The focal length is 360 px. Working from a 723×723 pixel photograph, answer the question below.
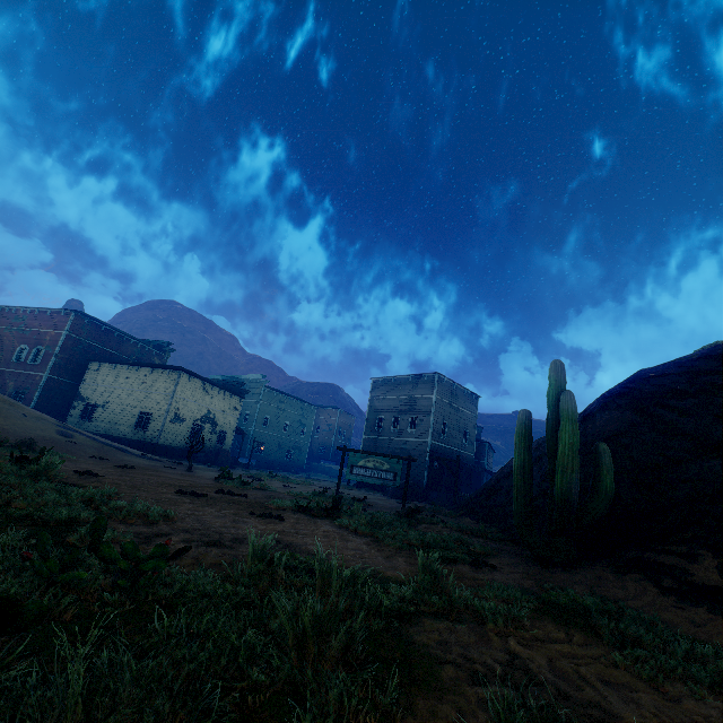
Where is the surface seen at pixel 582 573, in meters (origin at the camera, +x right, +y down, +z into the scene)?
(3.72, 3.57, 6.09)

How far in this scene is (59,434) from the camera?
17.2 meters

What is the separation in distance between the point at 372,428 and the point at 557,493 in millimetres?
29970

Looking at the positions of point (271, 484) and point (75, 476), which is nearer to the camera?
point (75, 476)

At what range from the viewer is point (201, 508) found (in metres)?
7.01

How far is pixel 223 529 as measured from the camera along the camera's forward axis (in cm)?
539

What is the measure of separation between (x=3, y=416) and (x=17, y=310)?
26.7 metres

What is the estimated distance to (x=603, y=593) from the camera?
207 inches

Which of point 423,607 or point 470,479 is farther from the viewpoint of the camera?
point 470,479

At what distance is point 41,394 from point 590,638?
40.3 metres

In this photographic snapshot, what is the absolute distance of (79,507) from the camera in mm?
4660

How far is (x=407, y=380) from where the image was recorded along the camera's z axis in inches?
1382

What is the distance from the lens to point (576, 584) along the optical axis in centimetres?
566

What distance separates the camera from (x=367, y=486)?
112 feet

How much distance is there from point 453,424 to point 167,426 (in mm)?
25000

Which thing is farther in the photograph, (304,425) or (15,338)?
(304,425)

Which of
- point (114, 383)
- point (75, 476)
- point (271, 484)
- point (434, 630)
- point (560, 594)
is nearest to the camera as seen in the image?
point (434, 630)

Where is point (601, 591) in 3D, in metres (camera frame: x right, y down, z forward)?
(3.56, 3.41, 5.36)

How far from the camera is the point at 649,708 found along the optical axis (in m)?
2.31

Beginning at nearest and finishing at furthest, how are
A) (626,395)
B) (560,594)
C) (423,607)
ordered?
(423,607)
(560,594)
(626,395)

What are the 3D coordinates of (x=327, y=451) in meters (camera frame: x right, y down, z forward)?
(-6.80, 17.73, 71.38)

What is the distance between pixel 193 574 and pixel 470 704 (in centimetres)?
230

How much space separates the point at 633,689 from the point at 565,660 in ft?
1.41
